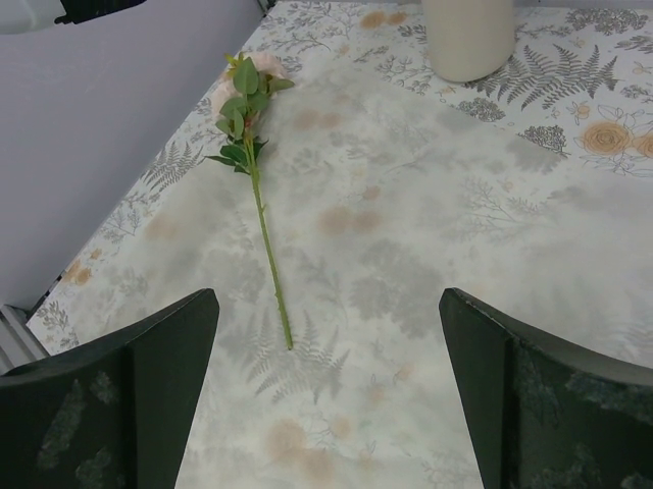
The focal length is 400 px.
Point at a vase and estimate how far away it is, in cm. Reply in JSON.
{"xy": [470, 33], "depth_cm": 42.6}
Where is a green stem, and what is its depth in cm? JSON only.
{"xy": [252, 165], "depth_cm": 53.2}
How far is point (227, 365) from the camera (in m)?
0.43
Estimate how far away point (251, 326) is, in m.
0.44
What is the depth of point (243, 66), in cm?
55.6
